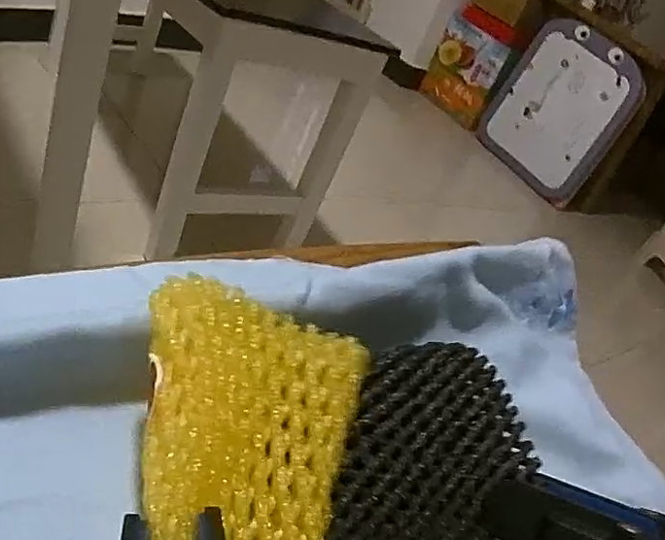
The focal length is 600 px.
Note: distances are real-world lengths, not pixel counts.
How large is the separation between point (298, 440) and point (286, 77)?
6.679ft

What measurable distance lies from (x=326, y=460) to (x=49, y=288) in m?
0.087

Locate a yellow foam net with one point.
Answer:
(247,436)

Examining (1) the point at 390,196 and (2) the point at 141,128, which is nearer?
(2) the point at 141,128

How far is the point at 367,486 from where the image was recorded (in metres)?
0.150

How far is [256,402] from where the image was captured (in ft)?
0.459

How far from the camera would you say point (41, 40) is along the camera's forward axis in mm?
1539

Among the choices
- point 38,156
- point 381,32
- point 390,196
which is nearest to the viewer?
point 38,156

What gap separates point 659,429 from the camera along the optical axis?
1394 mm

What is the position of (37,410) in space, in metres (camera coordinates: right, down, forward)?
(-0.076, 0.036, 0.139)

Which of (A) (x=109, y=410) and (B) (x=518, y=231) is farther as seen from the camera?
(B) (x=518, y=231)

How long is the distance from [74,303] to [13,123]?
4.010 ft

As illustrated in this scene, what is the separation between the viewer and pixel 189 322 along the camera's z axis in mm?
139

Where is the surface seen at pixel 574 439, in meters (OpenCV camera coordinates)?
(0.102, 0.063, 0.226)

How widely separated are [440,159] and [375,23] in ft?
3.333

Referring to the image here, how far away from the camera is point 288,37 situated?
784 millimetres

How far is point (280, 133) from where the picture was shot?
63.98 inches

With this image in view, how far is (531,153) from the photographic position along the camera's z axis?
2.279 m
